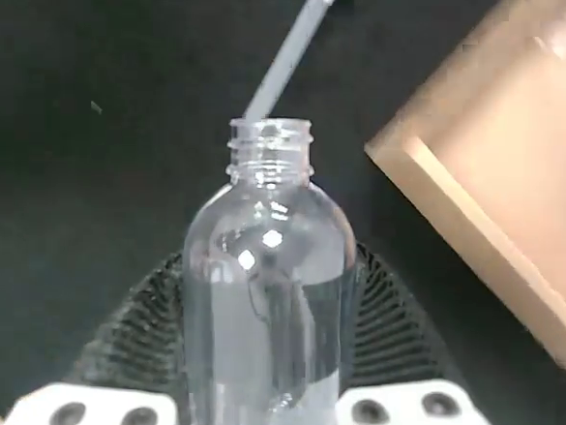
the spot at (52, 117) z-depth ... 20.2 cm
depth to the spot at (550, 239) ... 24.1 cm
lens-to-spot at (151, 181) distance ... 20.9 cm
farther item, the spot at (263, 338) vs the spot at (73, 264) ... The spot at (73, 264)
the spot at (377, 335) camera range ... 9.6 cm
depth reading for the spot at (431, 244) ... 22.9 cm
distance the spot at (431, 244) to the spot at (263, 338) ... 15.2 cm
